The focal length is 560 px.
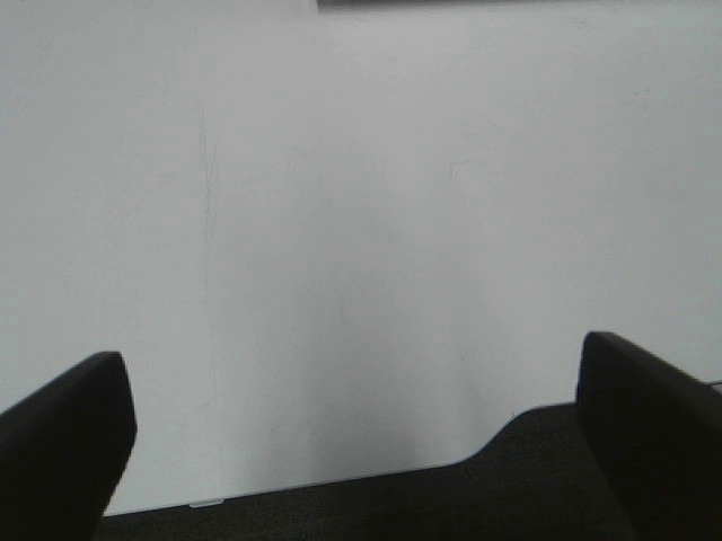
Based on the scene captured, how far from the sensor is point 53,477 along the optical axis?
92 millimetres

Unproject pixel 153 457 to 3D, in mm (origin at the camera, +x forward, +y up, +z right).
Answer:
(321, -121, -117)

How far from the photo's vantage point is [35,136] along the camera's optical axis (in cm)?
40.2

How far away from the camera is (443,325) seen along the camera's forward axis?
361 mm

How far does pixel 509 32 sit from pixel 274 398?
34.4 cm

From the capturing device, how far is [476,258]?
380 millimetres

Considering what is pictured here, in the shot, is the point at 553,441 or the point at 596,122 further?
the point at 596,122

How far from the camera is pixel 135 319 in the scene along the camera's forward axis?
1.157 feet

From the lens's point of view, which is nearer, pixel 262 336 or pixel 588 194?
pixel 262 336

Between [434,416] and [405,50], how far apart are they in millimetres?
285

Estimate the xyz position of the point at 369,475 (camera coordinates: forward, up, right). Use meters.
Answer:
(0.324, -0.133, 0.006)

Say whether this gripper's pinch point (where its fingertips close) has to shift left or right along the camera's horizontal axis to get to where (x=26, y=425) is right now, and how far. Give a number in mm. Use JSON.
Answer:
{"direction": "left", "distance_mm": 52}

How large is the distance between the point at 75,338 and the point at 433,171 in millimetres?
262

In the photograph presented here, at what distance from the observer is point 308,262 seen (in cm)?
37.4

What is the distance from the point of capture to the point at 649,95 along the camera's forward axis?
17.43 inches

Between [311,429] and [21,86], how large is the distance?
332mm

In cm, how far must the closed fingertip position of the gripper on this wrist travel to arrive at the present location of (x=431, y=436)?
23.1

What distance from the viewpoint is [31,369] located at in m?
0.338

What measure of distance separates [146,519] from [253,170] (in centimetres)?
22.9

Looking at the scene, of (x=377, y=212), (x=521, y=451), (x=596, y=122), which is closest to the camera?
(x=521, y=451)

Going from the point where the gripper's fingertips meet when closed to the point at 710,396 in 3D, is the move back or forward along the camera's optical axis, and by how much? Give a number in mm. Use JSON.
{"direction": "back", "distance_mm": 29}

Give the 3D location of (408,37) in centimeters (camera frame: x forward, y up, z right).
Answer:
(45.6, 17.0, 4.1)

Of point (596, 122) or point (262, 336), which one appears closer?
point (262, 336)

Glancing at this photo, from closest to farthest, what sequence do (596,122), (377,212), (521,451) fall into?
(521,451)
(377,212)
(596,122)

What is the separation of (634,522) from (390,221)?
29.5cm

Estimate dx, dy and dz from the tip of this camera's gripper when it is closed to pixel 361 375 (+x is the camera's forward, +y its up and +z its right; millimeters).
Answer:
(224, -49, 2)

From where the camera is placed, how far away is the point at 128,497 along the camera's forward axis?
31.3 centimetres
